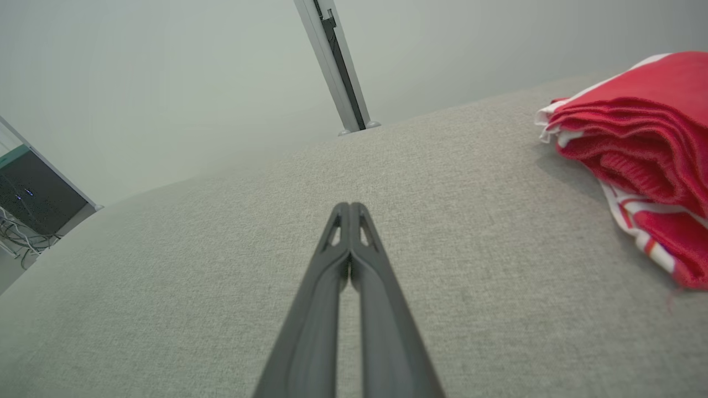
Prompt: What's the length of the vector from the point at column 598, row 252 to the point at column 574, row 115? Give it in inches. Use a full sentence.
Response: Measured point to point, the point at column 598, row 252 and the point at column 574, row 115 are 3.4 in apart.

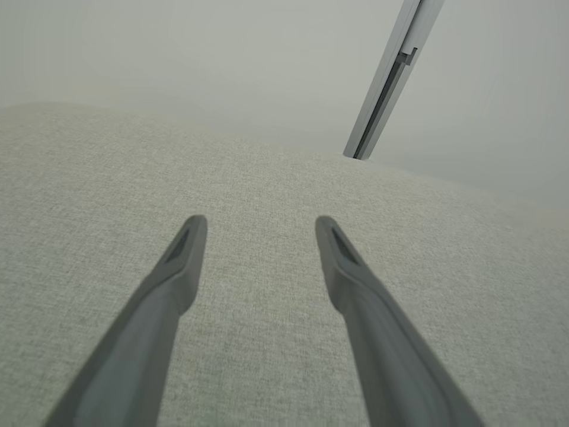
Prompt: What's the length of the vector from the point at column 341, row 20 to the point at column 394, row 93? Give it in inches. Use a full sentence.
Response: Measured point to point, the point at column 341, row 20 and the point at column 394, row 93 are 7.8 in apart.

